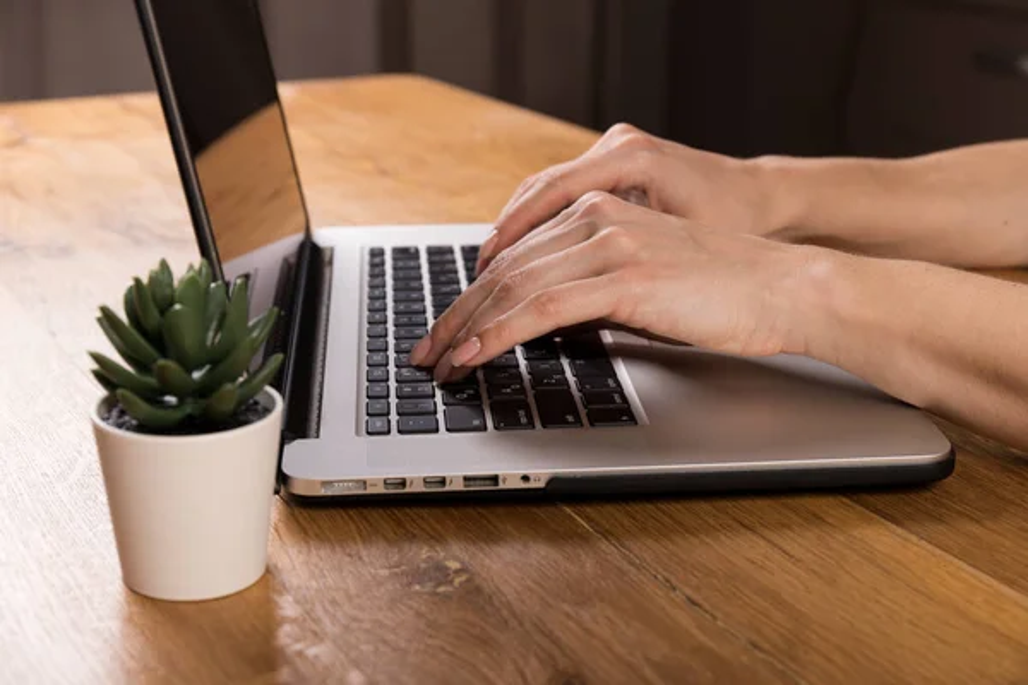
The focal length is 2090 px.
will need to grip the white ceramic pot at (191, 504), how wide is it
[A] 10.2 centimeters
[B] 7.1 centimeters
B
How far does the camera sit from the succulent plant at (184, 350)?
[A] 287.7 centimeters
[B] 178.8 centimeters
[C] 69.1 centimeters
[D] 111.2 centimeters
C
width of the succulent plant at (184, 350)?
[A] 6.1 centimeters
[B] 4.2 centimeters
A
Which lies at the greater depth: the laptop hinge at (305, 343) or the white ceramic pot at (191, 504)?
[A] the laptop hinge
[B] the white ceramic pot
A
